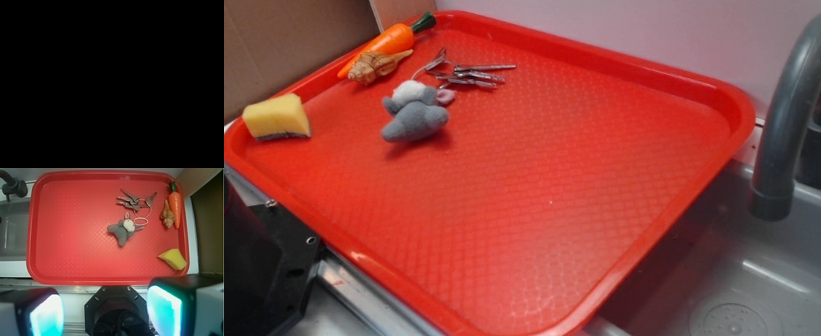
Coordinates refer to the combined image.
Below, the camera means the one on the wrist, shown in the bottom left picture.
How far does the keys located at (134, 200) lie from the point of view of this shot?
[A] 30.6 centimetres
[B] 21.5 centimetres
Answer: A
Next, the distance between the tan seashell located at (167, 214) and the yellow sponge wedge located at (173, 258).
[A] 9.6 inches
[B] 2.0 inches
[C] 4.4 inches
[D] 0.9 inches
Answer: C
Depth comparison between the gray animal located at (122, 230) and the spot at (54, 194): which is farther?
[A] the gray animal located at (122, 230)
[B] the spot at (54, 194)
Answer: B
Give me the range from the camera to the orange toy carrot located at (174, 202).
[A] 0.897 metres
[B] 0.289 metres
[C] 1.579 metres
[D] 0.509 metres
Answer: B
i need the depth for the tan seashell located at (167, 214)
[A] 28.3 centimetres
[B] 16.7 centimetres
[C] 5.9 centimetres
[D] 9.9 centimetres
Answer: A
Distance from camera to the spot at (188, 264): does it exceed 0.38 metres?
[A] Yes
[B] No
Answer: B
